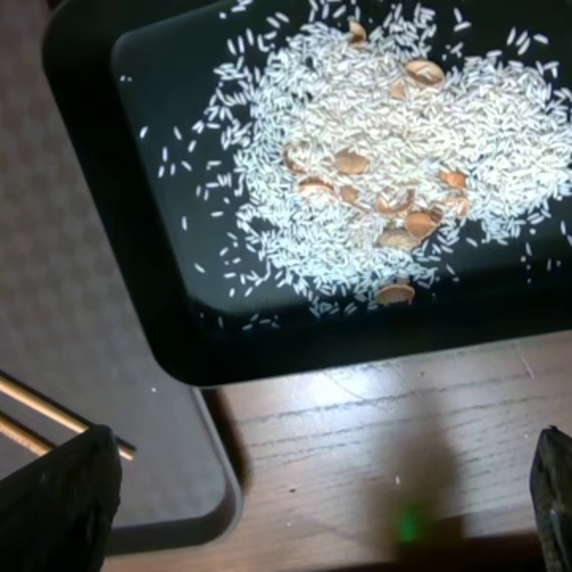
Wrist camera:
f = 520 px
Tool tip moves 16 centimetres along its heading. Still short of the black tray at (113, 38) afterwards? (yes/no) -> yes
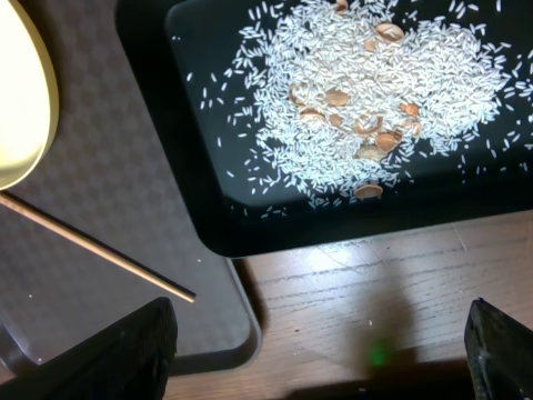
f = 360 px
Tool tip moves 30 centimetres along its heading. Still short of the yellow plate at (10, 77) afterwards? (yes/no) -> no
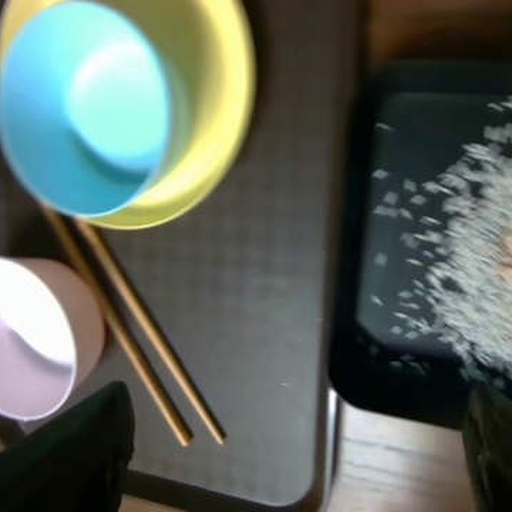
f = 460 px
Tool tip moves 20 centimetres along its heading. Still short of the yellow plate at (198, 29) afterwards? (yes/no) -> yes
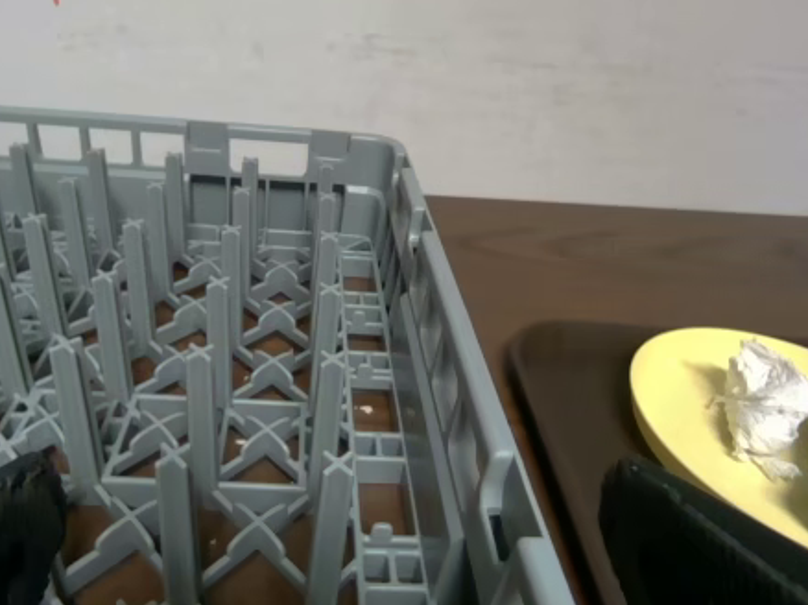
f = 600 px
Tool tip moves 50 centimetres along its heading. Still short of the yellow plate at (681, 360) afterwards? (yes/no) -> no
